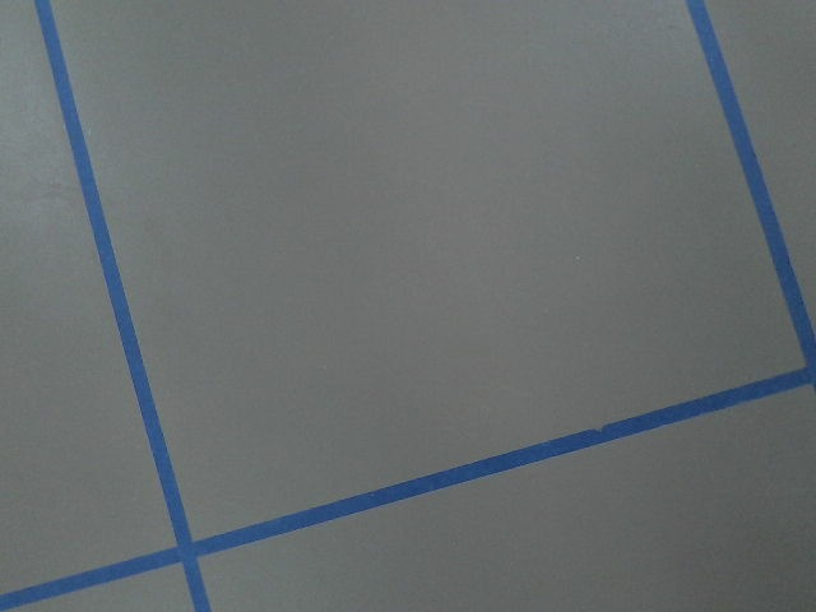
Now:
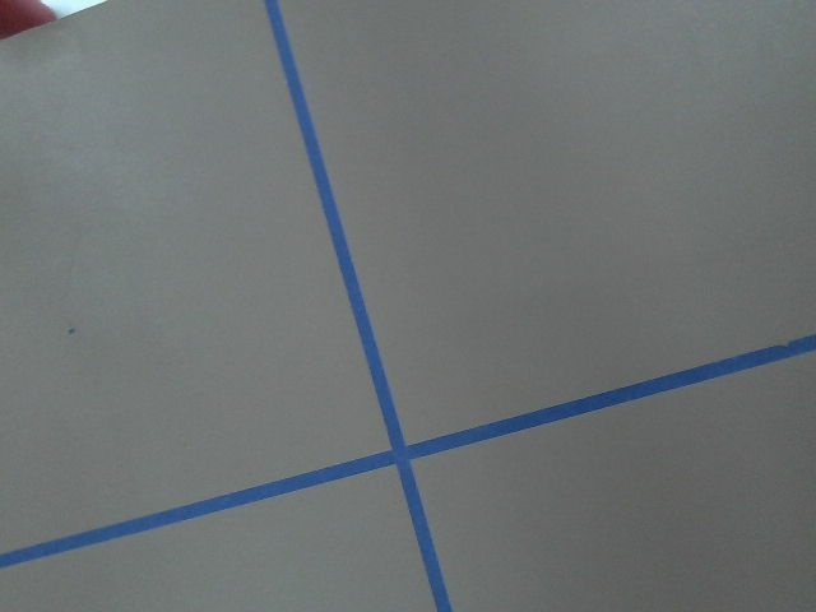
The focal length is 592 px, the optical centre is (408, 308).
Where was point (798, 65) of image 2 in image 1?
[621, 117]
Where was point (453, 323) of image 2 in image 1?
[244, 405]
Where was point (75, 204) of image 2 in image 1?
out of view
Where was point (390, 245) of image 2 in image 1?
[176, 317]
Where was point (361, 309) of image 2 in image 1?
[143, 389]
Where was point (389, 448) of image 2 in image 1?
[174, 544]
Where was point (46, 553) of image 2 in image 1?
out of view
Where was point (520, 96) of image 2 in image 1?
[319, 149]
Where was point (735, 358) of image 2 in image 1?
[545, 444]
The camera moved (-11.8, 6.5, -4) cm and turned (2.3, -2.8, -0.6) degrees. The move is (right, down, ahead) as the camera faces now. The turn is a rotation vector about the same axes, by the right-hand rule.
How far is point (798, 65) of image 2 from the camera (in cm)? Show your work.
Same point in image 1: (621, 117)
Lens distortion: small
With the camera's turn undone = (621, 117) rotated by (-2.3, 2.8, 0.6) degrees = (653, 142)
Parallax in x = 653 − 798 = -145 px
Pixels from centre = 653 − 408 = 245 px
Depth = (focal length × move right − pixels from centre × move ahead) ÷ parallax = (592 × (-11.8) − 245 × (-4)) ÷ (-145) = (-6985.6 − (-980)) ÷ (-145) = -6005.6 ÷ (-145) = 41.4 cm
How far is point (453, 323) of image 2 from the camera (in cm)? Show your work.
Same point in image 1: (244, 405)
Lens distortion: small
With the camera's turn undone = (244, 405) rotated by (-2.3, 2.8, 0.6) degrees = (273, 427)
Parallax in x = 273 − 453 = -180 px
Pixels from centre = 273 − 408 = -135 px
Depth = (focal length × move right − pixels from centre × move ahead) ÷ parallax = (592 × (-11.8) − (-135) × (-4)) ÷ (-180) = (-6985.6 − 540) ÷ (-180) = -7525.6 ÷ (-180) = 41.8 cm
